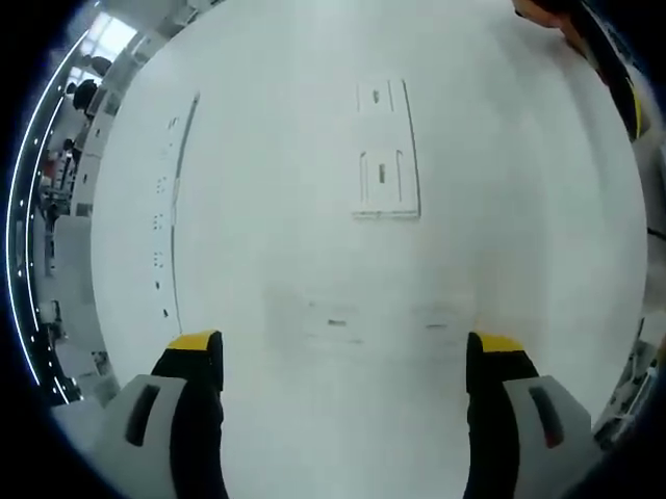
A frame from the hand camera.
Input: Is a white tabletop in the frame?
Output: yep
